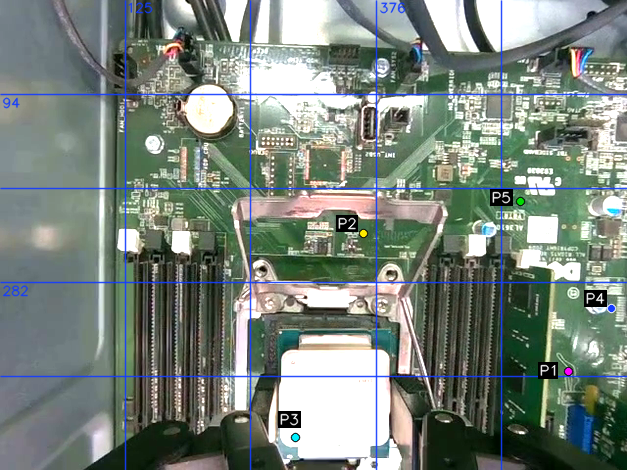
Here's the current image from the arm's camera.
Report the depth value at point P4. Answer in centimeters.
17.5 centimeters
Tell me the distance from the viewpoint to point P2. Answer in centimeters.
17.1 centimeters
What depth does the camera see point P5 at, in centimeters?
17.2 centimeters
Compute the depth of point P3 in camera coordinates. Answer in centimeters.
15.4 centimeters
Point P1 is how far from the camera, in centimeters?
17.6 centimeters
